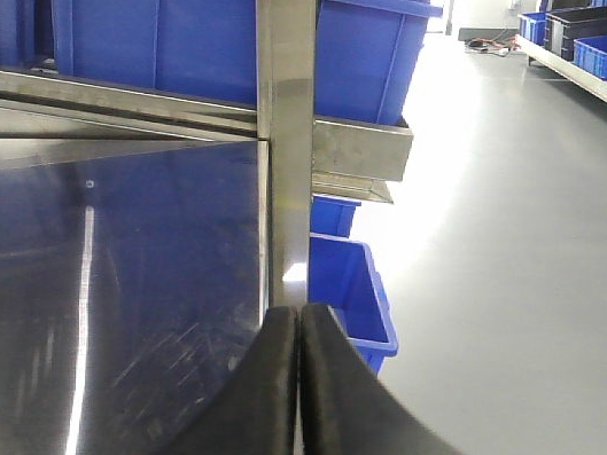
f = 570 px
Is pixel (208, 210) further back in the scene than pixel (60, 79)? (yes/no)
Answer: no
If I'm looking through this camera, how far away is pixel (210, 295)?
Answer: 15.6 inches
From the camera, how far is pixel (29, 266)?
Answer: 16.5 inches
